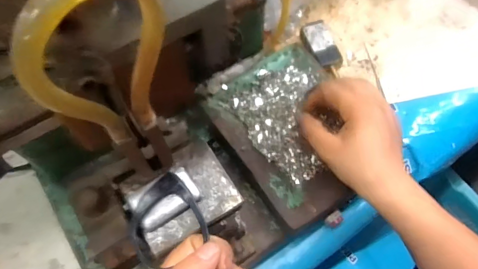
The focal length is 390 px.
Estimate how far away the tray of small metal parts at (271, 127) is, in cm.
45.7
